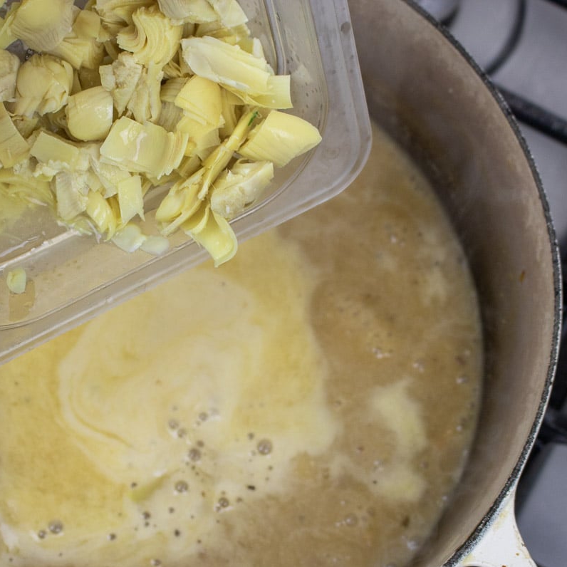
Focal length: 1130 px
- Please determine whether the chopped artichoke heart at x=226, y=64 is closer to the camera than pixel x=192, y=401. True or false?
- True
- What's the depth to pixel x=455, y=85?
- ~0.385 m
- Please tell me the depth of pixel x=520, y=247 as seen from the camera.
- ~0.385 m
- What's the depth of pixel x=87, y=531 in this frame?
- ~0.397 m
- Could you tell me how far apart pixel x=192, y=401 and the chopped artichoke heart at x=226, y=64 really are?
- ~0.121 m
